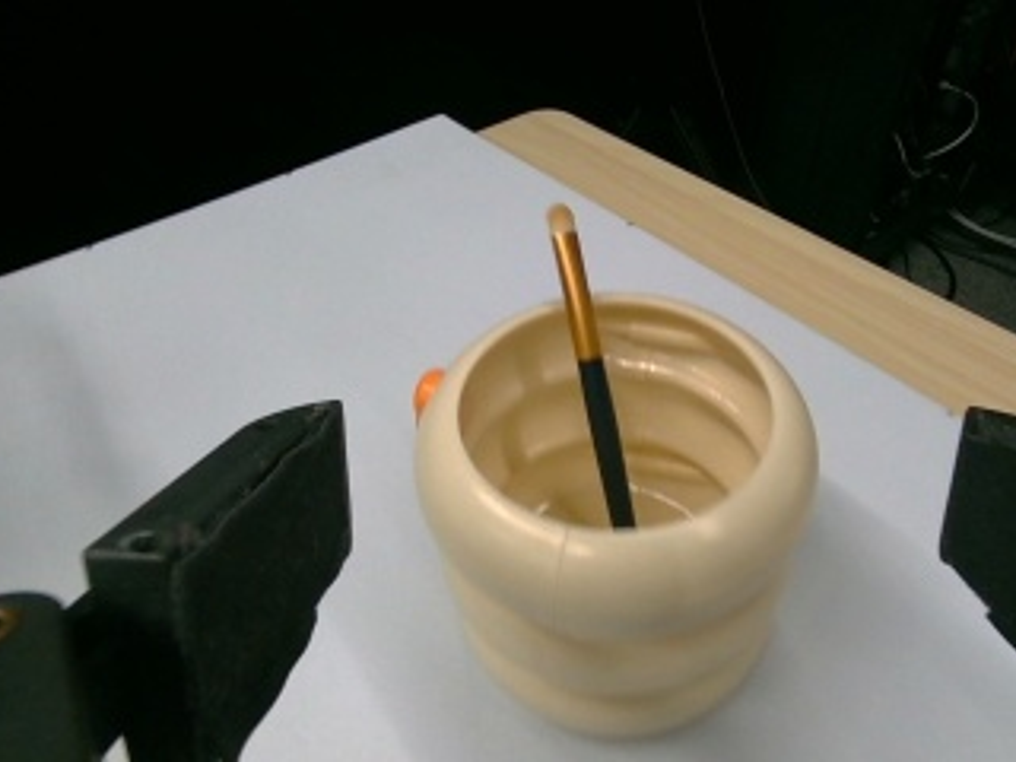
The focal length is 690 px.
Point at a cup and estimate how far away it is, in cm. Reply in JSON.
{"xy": [617, 617], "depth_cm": 15.0}
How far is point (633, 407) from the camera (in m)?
0.235
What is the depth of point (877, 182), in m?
1.240
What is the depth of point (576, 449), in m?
0.244
